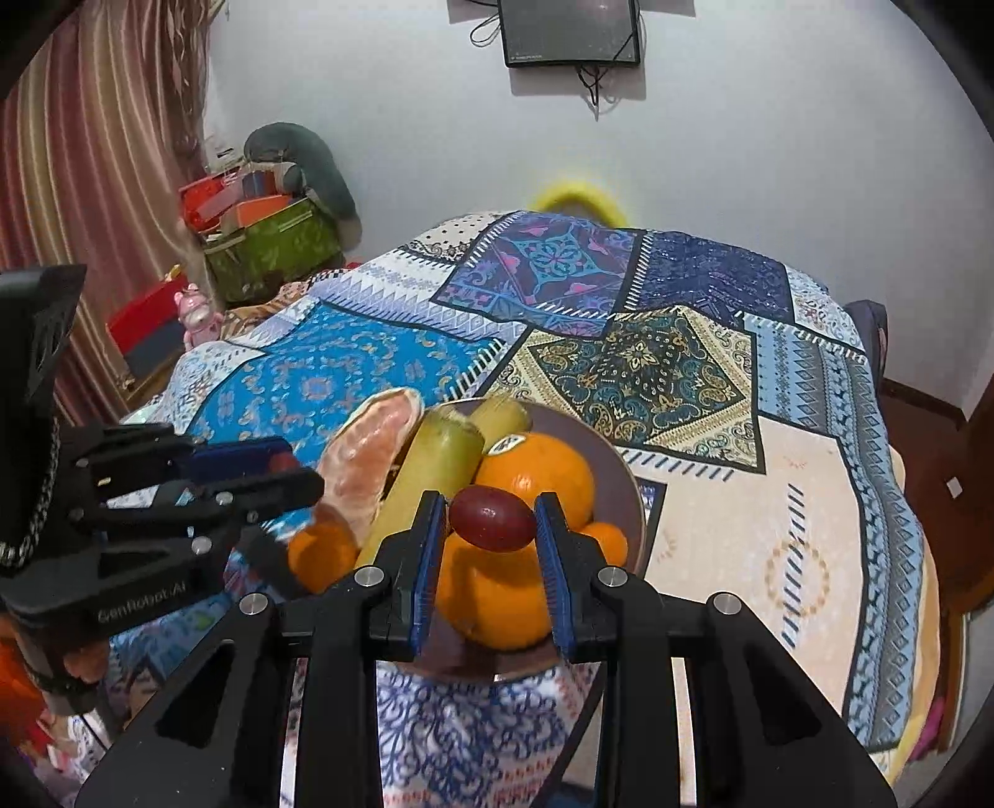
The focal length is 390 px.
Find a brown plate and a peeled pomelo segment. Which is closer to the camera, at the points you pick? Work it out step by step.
Brown plate: pixel (450, 657), depth ≈ 15.8 cm
Peeled pomelo segment: pixel (360, 452), depth ≈ 20.7 cm
Depths: 15.8 < 20.7
Answer: brown plate
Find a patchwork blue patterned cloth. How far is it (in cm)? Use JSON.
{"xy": [719, 368], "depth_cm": 30.7}
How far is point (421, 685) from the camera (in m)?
0.16
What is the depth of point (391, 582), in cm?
7.9
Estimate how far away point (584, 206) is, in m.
1.07
